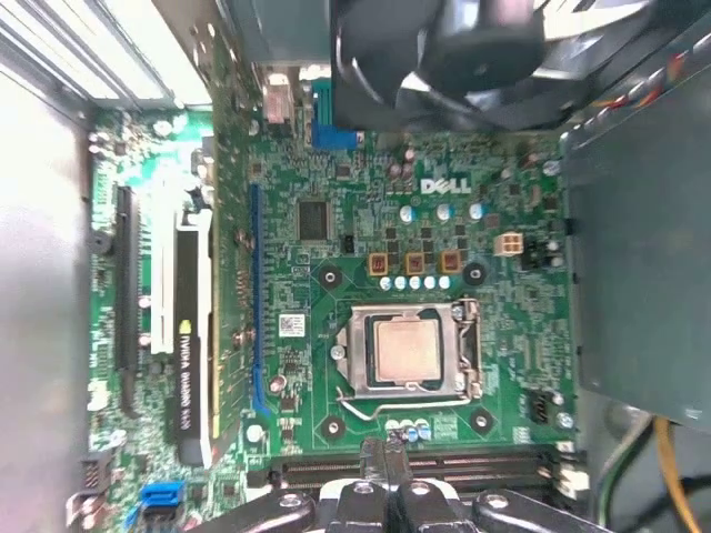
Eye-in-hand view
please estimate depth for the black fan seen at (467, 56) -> Looking through the camera, the black fan seen at (467, 56) is about 12.9 centimetres away.
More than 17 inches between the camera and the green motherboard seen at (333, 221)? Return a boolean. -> false
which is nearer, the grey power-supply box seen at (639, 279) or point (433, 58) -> Of the grey power-supply box seen at (639, 279) and point (433, 58), the lower depth value goes to point (433, 58).
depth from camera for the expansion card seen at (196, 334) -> The expansion card seen at (196, 334) sits 15.2 centimetres from the camera.
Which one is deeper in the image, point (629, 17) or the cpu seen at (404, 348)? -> Looking at the cpu seen at (404, 348) and point (629, 17), the one further back is the cpu seen at (404, 348).
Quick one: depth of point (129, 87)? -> In this image, the depth of point (129, 87) is roughly 20.6 centimetres.
